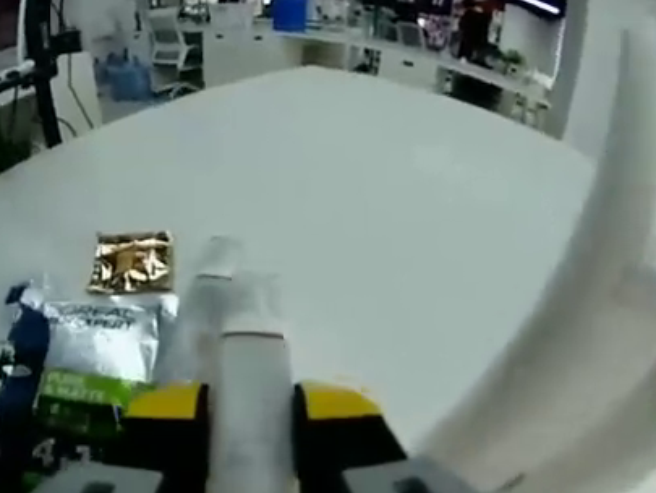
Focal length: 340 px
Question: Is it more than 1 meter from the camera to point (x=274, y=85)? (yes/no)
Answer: no

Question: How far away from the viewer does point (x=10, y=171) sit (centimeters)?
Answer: Its depth is about 30.2 centimeters.

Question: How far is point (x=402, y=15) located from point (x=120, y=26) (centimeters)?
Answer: roughly 377.1 centimeters

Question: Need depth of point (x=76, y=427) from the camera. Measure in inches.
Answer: I'd estimate 4.7 inches.

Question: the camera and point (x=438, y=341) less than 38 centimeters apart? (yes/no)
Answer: yes

